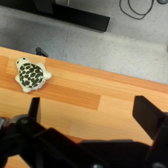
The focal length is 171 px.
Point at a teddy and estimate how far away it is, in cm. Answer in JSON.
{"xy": [31, 75], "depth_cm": 32.0}
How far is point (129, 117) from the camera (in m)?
0.338
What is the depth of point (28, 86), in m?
0.325
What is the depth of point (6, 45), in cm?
94.6
